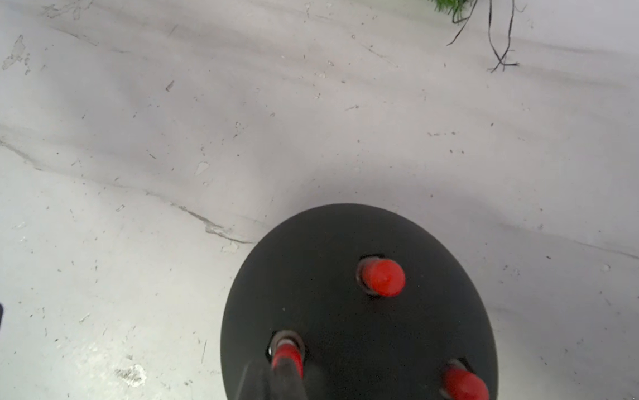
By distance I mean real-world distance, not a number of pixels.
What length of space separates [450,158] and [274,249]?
0.162 metres

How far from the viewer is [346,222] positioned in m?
0.156

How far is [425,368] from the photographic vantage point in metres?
0.132

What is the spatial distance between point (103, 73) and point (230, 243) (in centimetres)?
15.6

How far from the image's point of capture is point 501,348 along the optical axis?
0.252m

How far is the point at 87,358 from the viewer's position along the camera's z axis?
0.229 meters

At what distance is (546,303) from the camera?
258 mm

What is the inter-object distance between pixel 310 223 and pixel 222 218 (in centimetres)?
11.1

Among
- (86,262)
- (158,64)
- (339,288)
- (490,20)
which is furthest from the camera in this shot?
(490,20)

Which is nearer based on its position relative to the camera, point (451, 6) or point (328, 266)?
point (328, 266)

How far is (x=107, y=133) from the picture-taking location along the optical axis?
9.94 inches

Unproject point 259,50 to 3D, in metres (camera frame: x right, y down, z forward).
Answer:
(-0.046, -0.106, 0.271)

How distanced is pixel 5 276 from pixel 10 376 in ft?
0.194

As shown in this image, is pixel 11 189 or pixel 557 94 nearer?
pixel 11 189

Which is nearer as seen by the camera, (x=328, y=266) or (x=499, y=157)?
(x=328, y=266)

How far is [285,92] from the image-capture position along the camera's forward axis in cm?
26.7

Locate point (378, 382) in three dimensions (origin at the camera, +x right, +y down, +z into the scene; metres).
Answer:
(0.017, 0.053, 0.128)

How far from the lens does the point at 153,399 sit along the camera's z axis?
0.752 feet

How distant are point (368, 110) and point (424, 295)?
0.156m

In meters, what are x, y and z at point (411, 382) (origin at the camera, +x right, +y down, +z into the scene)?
(0.028, 0.053, 0.130)

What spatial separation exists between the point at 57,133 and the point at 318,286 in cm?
23.3

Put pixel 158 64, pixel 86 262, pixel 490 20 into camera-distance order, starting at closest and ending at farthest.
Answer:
pixel 86 262 → pixel 158 64 → pixel 490 20

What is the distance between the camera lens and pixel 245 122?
0.262m
